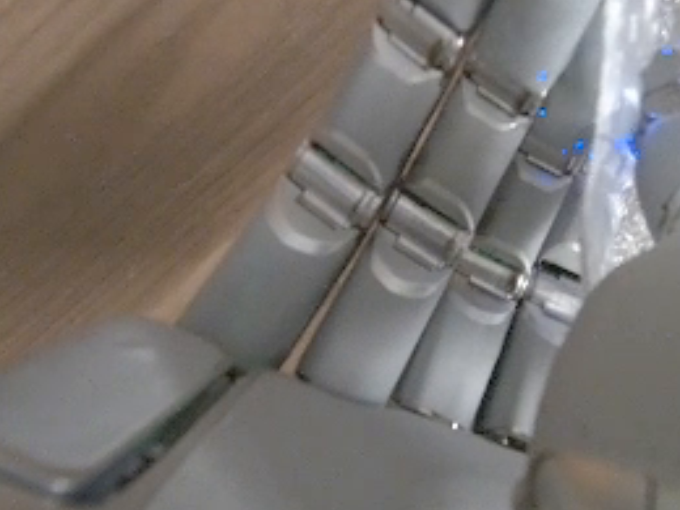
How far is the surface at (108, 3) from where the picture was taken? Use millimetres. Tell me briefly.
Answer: Seen from the camera, the surface at (108, 3) lies at a depth of 203 mm.
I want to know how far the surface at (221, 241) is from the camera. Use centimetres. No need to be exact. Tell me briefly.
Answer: Relative to the camera, the surface at (221, 241) sits at a depth of 28 cm.
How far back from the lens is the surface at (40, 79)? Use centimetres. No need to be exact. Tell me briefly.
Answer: Along the camera's viewing axis, the surface at (40, 79) is 21 cm out.
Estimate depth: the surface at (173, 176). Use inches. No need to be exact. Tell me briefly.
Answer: The distance from the camera to the surface at (173, 176) is 10 in.
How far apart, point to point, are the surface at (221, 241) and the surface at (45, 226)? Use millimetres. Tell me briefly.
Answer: Going straight from the surface at (221, 241) to the surface at (45, 226) covers 66 mm.
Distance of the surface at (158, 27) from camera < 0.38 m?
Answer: yes
